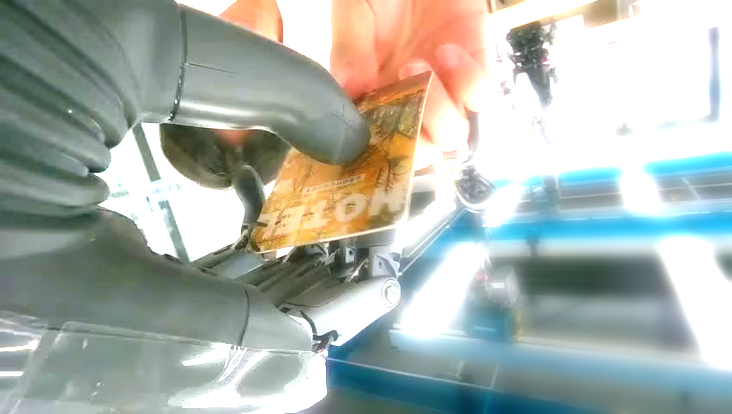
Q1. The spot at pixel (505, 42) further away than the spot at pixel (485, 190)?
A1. yes

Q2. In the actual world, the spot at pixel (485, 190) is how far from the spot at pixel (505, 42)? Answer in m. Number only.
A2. 1.27

